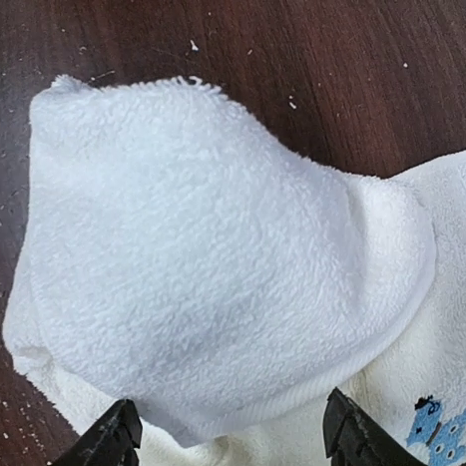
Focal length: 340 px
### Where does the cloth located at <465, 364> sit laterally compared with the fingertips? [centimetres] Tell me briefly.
Should be 8.8 cm to the right.

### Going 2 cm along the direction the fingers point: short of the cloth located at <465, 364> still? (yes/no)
No.

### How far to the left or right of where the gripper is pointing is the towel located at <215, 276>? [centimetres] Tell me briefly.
About 0.4 cm to the left, I think.

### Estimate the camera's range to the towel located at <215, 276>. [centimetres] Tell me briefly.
7.6 cm, roughly.

